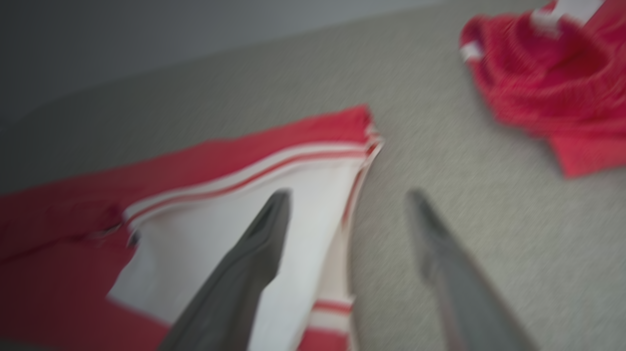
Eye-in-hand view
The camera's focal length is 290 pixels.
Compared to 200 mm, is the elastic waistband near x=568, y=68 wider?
No
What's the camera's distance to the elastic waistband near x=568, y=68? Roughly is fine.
Looks like 188 mm.
